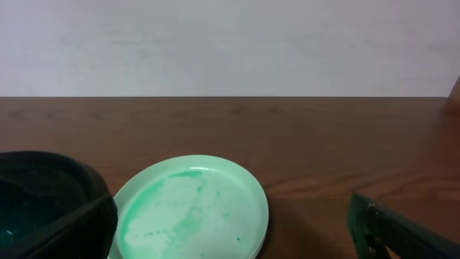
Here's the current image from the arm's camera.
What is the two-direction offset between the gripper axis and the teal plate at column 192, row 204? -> Left: 47 mm, then down: 141 mm
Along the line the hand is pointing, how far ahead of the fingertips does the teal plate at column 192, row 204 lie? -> 158 mm
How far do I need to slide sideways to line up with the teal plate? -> Left: 47 mm
